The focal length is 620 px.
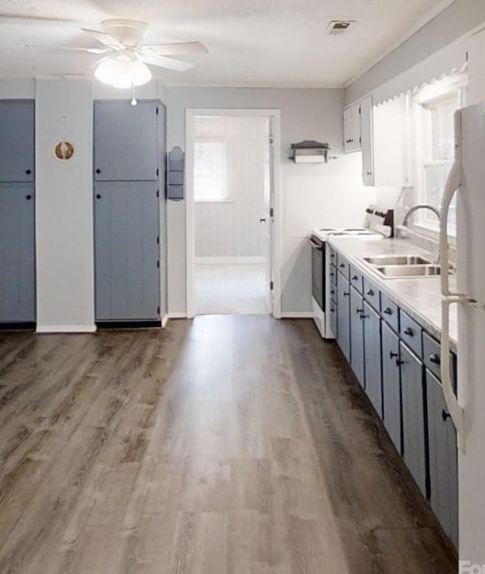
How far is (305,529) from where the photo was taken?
2.48 meters

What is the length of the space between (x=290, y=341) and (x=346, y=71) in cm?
242

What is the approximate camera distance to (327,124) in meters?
6.22

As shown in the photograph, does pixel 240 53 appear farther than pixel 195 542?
Yes

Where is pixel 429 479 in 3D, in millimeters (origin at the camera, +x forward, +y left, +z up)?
(2344, -702, -722)

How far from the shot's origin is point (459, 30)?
123 inches

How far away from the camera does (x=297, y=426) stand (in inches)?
139

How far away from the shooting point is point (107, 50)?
3904 mm

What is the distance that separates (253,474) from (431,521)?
2.76 ft

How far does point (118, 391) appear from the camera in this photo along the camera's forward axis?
4201 mm

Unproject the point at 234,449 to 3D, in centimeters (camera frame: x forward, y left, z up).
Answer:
(324, 4, -84)

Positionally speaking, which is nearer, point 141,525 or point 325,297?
point 141,525

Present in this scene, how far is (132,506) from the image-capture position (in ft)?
8.79

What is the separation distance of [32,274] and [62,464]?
10.3ft

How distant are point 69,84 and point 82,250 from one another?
4.96ft

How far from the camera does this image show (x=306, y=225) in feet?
20.8

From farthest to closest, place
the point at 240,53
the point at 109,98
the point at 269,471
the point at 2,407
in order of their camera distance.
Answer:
the point at 109,98
the point at 240,53
the point at 2,407
the point at 269,471

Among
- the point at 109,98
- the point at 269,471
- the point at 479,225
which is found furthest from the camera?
the point at 109,98

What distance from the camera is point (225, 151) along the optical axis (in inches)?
401

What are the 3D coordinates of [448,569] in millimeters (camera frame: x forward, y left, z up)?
(2196, -723, -991)

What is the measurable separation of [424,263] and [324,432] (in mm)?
1310

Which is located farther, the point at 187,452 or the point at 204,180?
the point at 204,180

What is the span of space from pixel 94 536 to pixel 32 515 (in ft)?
1.09
